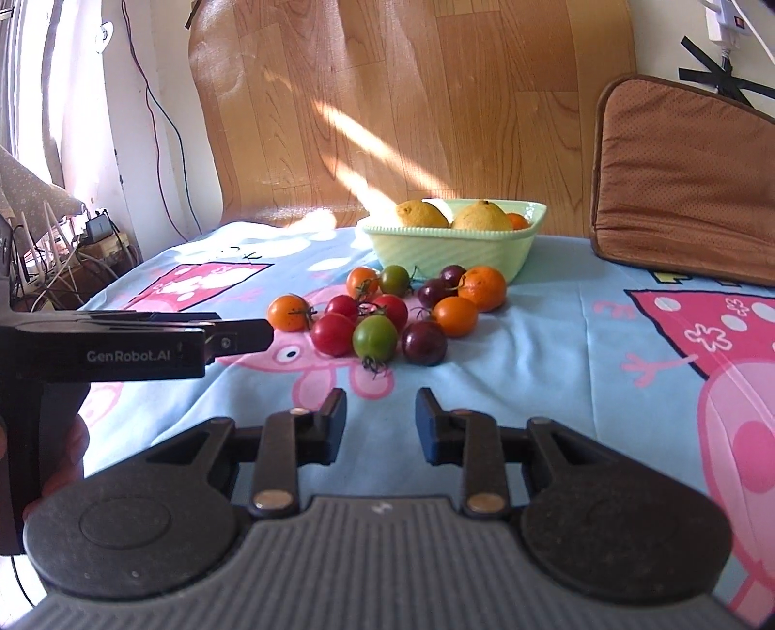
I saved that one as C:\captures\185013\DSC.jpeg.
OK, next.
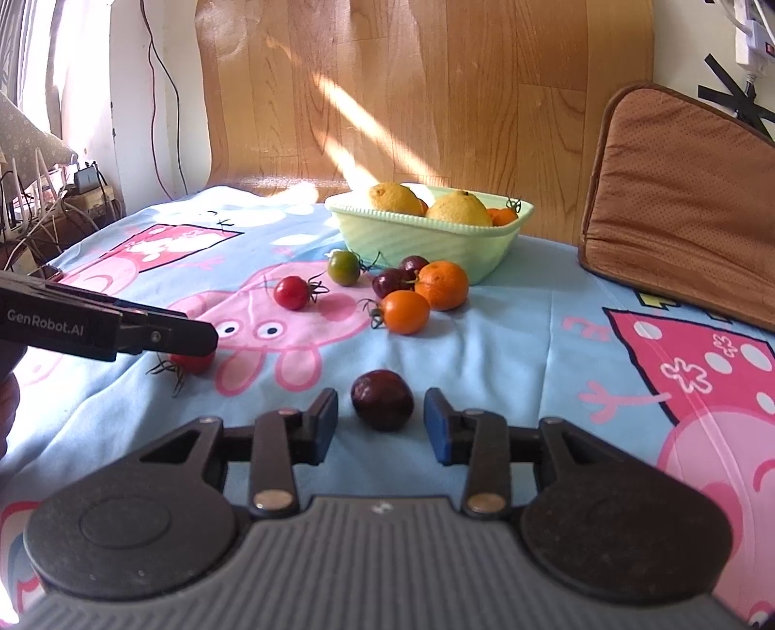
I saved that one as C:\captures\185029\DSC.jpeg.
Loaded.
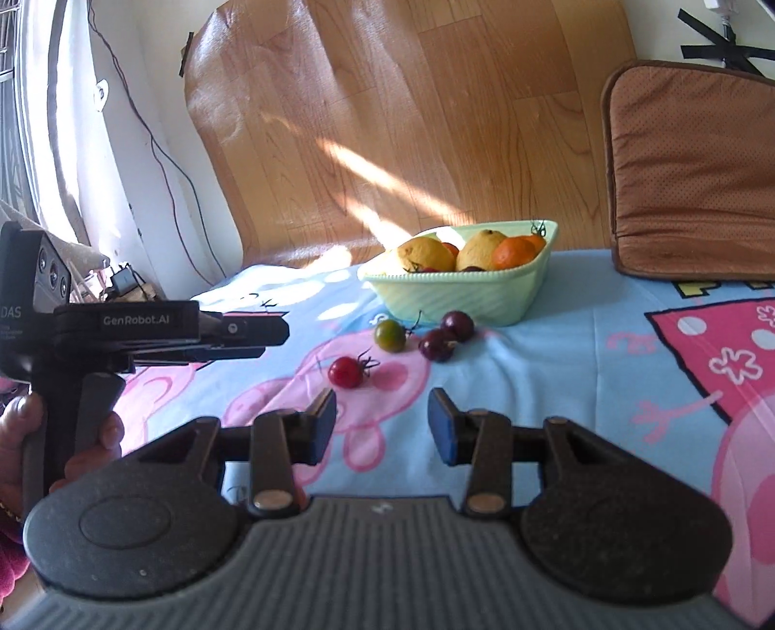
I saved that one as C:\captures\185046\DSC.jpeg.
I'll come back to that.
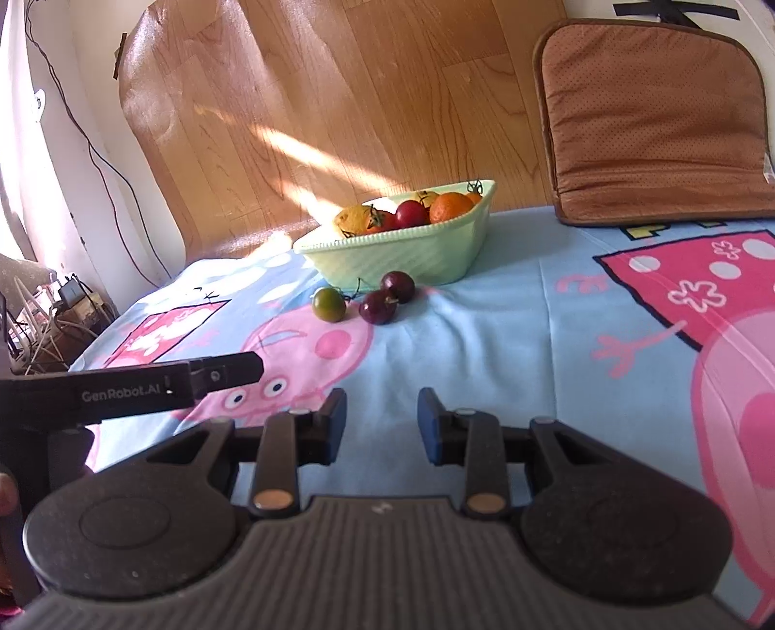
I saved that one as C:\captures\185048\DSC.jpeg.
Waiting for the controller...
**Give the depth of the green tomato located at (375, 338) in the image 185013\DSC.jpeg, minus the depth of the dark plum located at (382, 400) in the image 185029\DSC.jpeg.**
81 mm.

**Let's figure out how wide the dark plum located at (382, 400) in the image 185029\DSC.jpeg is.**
Approximately 24 mm.

